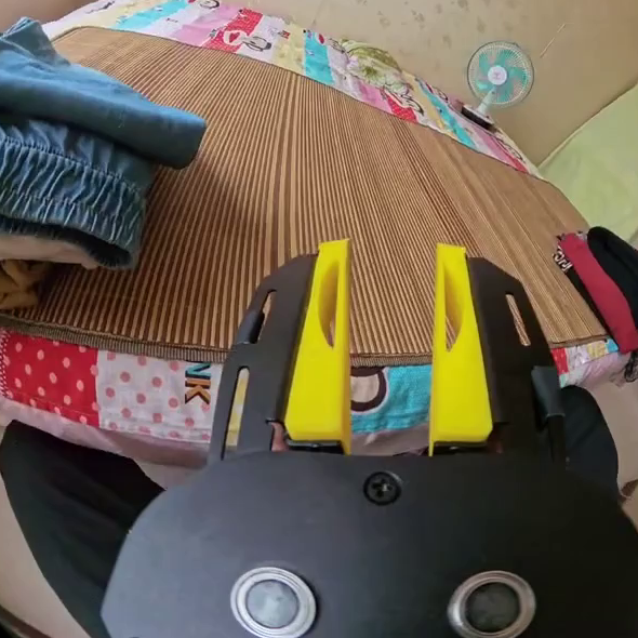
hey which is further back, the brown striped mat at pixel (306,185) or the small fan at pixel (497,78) small fan
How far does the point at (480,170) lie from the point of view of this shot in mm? 858
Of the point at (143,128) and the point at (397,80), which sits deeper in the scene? point at (397,80)
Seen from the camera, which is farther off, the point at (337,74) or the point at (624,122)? point at (624,122)
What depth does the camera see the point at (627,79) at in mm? 987
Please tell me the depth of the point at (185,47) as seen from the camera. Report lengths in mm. 615
